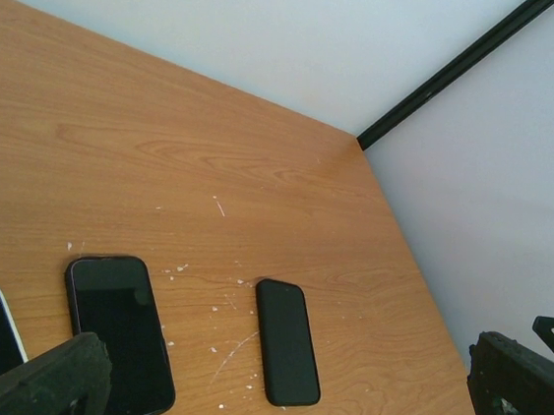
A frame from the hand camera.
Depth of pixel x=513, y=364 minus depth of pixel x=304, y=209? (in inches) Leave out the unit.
-22.8
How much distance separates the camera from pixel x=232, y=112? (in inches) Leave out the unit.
26.3
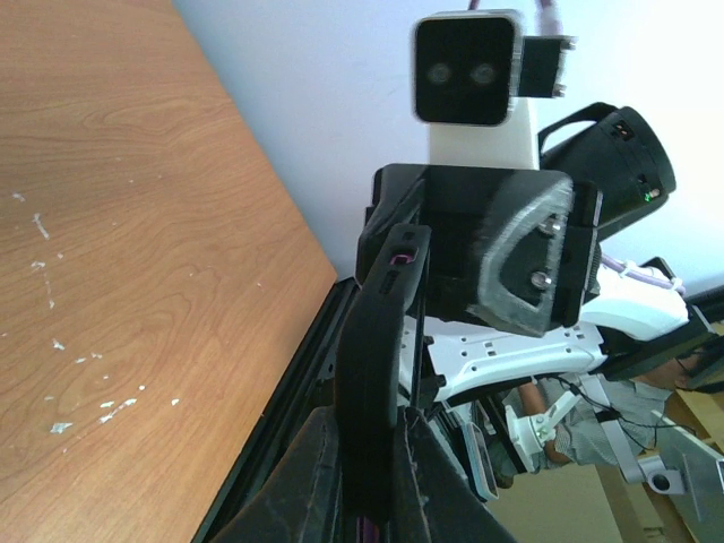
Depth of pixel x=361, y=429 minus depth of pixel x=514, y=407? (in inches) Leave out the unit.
-55.5
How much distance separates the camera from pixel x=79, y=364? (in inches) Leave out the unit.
11.9
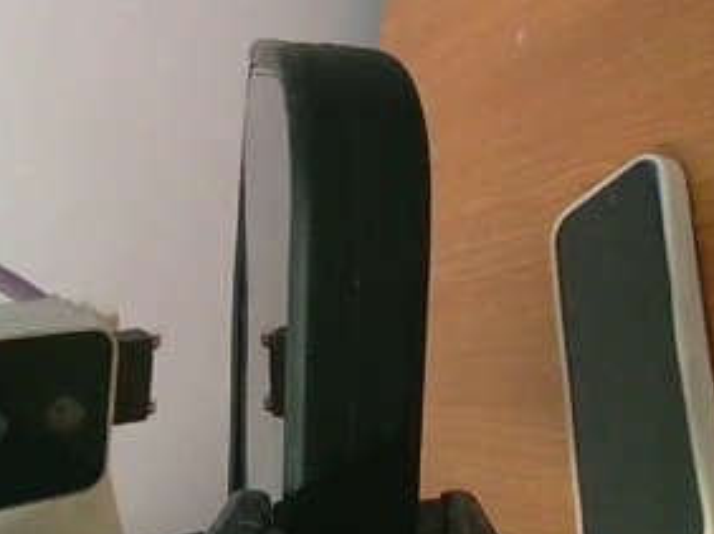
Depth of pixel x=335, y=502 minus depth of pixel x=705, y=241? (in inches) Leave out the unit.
-10.9
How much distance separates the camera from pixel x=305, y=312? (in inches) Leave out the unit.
3.1
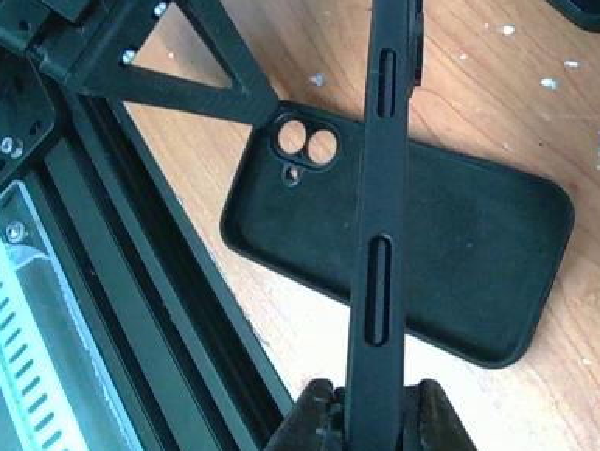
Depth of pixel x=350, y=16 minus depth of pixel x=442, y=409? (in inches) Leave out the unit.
8.1
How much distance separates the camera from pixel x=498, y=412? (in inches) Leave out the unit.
9.2
